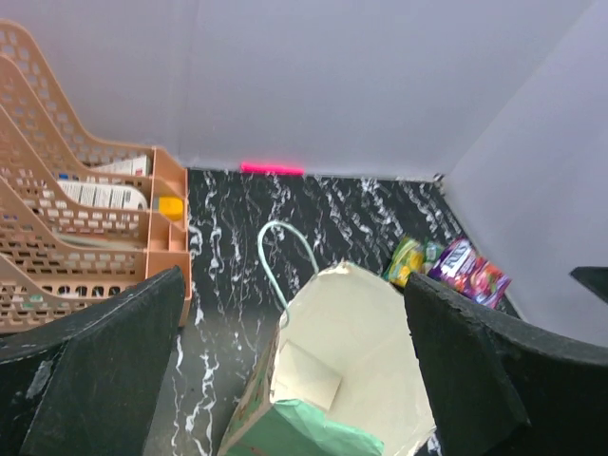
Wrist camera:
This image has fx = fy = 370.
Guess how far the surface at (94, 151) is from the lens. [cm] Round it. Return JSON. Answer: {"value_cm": 67}
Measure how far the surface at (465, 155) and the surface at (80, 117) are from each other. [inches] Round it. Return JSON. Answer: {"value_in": 38}
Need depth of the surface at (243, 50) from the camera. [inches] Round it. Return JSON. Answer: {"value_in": 27}
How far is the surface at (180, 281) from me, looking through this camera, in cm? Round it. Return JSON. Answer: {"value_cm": 15}
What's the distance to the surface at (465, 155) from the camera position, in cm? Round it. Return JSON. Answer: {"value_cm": 107}
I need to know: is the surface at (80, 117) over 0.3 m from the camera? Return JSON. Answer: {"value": true}
